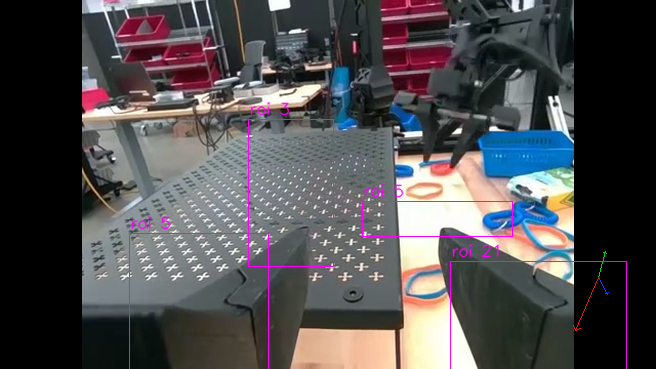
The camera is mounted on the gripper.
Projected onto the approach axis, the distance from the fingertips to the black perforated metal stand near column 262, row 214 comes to 11.9 centimeters.
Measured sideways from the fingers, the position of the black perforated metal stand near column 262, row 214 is 7.1 centimeters to the left.
